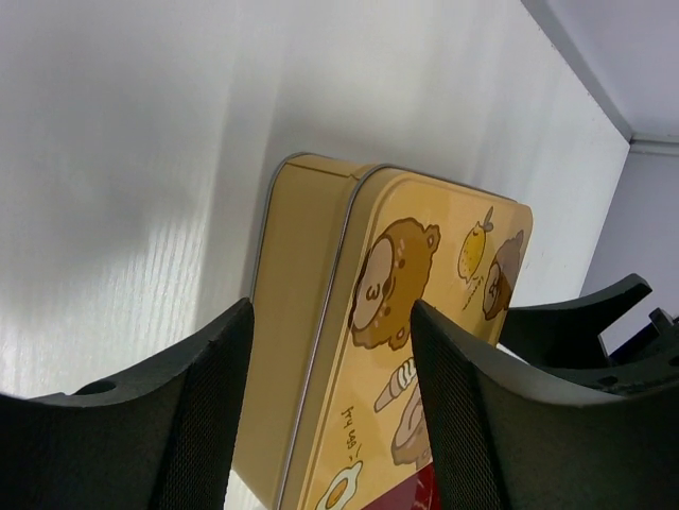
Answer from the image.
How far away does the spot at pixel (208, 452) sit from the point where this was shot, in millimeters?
93 millimeters
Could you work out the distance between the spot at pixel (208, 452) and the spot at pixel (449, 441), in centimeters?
5.6 centimeters
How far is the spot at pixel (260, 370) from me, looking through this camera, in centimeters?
19.9 centimeters
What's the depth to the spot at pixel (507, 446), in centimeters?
6.5 centimeters
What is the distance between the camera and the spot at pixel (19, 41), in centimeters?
11.9 centimeters
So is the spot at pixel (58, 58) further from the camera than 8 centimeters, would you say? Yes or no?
yes
